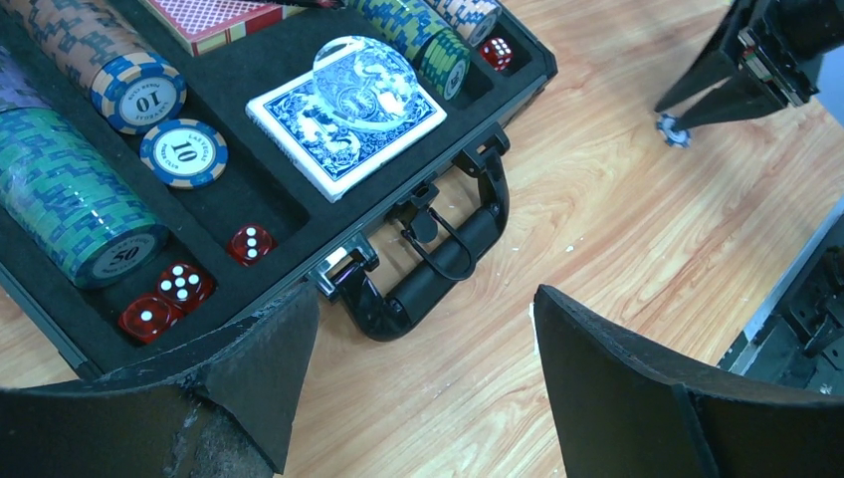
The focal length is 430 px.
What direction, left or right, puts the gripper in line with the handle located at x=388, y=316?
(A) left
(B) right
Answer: (A) left
